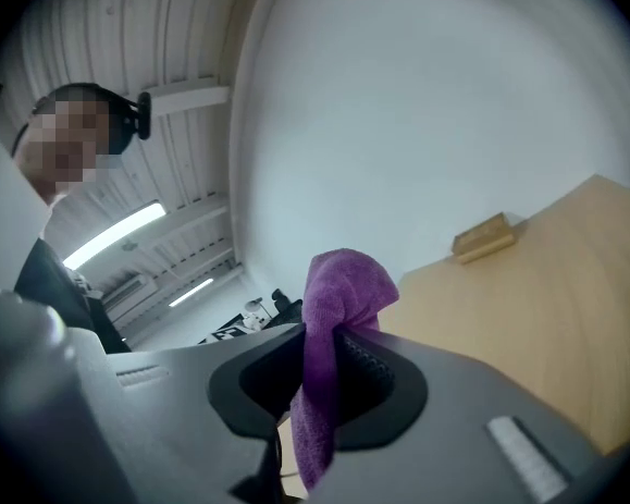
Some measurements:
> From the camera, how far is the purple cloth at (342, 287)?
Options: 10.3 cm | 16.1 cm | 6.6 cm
10.3 cm
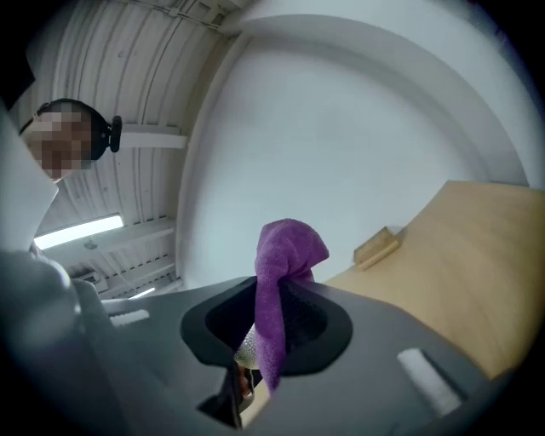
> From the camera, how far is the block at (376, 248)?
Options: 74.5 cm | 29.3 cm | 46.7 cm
46.7 cm
